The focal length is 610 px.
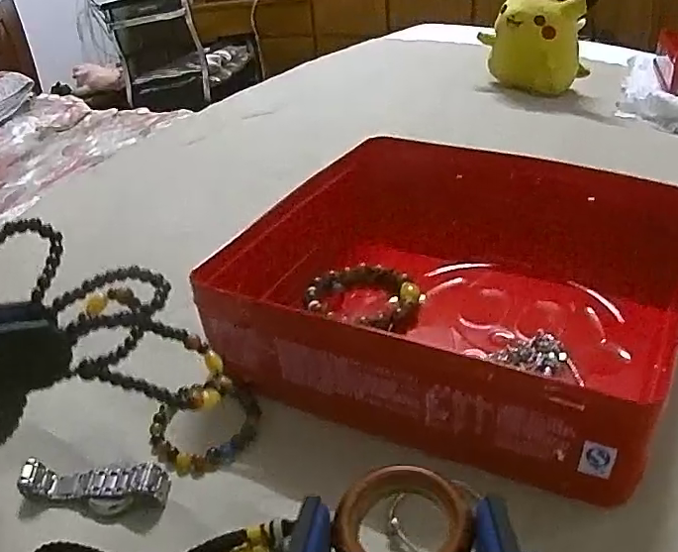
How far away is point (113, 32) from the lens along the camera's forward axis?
2423 millimetres

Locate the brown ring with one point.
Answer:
(401, 547)

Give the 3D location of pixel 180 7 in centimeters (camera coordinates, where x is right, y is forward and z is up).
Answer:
(-66.2, 227.9, 111.5)

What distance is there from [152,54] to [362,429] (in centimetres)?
266.4

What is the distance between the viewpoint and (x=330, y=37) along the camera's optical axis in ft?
8.311

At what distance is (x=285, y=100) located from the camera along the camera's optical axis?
32.61 inches

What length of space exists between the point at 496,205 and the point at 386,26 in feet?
7.097

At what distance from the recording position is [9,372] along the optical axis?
0.137 m

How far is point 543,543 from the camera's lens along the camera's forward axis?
0.235 metres

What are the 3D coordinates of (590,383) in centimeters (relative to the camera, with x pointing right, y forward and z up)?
(14.1, 31.7, -5.8)

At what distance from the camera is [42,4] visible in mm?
2573

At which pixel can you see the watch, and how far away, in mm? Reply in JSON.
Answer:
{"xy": [93, 488], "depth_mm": 280}

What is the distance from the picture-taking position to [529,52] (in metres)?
0.746

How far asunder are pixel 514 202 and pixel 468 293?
0.299ft

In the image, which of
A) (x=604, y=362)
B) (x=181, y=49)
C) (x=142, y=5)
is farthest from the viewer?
(x=181, y=49)

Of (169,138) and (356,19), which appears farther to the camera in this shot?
(356,19)

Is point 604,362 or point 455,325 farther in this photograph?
point 455,325

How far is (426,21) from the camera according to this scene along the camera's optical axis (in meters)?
2.273

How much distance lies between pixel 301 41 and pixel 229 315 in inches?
100.19
